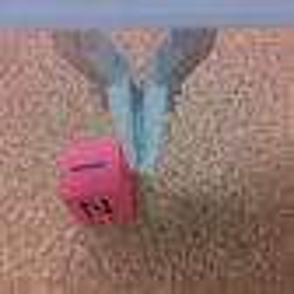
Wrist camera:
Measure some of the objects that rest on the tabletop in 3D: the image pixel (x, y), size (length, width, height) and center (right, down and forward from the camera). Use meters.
pink cube: [96, 180]; [0.035, 0.035, 0.036]; [-0.027, 0.022, 0.218] m

